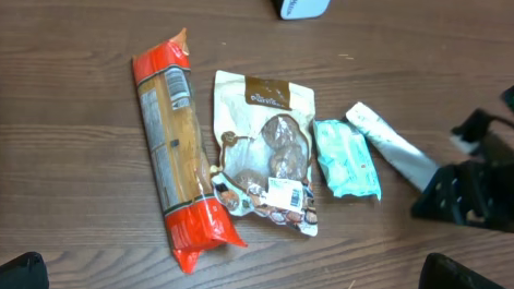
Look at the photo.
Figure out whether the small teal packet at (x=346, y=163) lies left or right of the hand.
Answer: right
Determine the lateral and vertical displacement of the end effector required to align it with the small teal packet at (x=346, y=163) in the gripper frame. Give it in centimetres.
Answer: right: 16.3 cm, down: 16.1 cm
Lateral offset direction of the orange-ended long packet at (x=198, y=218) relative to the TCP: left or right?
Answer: left
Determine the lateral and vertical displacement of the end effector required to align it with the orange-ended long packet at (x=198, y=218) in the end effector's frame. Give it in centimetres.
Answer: left: 3.2 cm, down: 17.0 cm
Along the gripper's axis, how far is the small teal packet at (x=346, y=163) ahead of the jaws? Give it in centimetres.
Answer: approximately 35.6 cm
